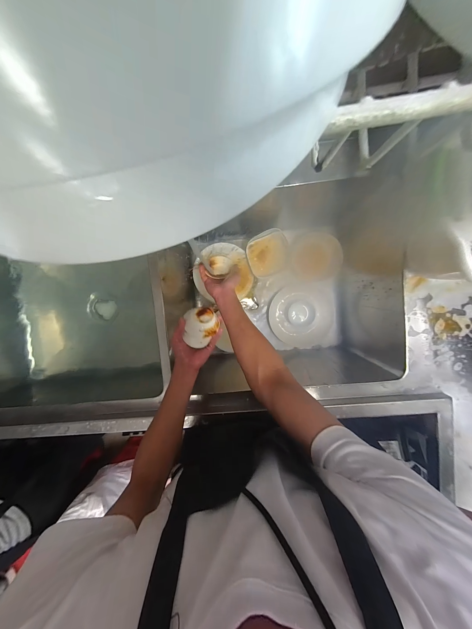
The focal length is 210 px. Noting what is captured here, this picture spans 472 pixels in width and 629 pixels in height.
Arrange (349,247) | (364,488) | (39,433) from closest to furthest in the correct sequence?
(364,488) → (39,433) → (349,247)

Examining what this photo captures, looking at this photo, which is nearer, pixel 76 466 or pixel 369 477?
pixel 369 477

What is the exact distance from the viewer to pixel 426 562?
0.544 ft

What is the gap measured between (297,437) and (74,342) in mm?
909

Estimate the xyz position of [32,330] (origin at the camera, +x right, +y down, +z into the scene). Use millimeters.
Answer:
(-693, 53, 729)

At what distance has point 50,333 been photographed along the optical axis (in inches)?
30.13

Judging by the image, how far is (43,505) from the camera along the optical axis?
817mm

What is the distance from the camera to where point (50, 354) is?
77.7cm

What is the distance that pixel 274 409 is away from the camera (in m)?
0.35

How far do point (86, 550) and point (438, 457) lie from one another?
741 mm

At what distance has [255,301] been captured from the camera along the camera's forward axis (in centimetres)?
92.5

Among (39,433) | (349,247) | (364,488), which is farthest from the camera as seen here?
(349,247)

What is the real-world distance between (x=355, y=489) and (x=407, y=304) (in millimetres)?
486

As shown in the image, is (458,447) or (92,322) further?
(92,322)

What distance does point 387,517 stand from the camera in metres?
0.19

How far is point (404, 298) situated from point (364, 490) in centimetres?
49.0

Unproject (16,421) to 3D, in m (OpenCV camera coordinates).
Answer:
(-0.797, 0.389, 0.779)

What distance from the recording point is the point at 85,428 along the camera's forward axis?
58.7cm

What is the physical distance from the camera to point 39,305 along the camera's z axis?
2.340 ft

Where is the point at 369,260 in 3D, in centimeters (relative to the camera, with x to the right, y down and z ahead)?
(42.4, -17.1, 68.2)

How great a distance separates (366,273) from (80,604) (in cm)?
84.5

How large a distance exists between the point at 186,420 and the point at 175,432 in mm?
107

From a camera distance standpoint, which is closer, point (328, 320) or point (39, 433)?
point (39, 433)
